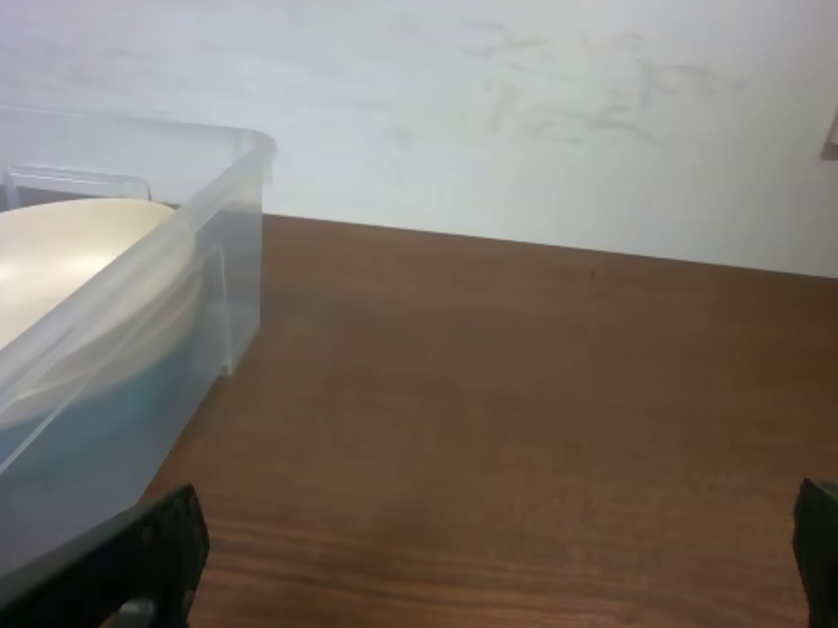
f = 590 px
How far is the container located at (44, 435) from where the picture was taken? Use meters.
0.205 meters
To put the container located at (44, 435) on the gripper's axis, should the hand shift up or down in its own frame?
down
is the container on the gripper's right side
no
